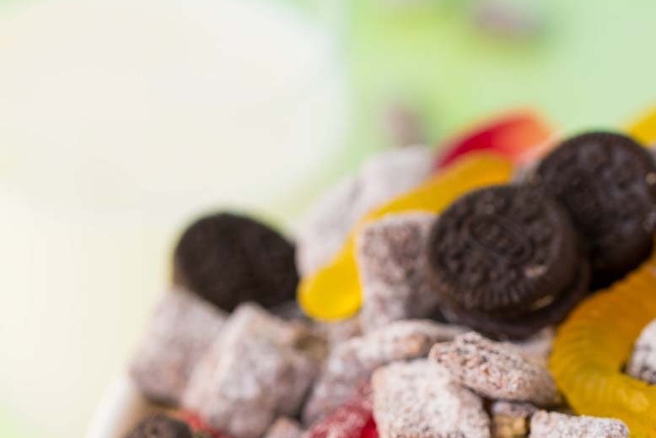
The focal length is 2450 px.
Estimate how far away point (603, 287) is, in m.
0.421
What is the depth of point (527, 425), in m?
0.392
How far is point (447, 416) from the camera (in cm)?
38.6
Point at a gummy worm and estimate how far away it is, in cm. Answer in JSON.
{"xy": [616, 338], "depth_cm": 40.5}
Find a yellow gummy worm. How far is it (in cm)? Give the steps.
Location: (419, 201)
Edges: (303, 308), (489, 154)
Span in the image = sqrt((489 - 303)^2 + (308 - 154)^2) = 241 px
True span: about 4.3 cm
Depth = focal length * true span / span in the image = 2450 * 4.3 / 241 = 43.7 cm
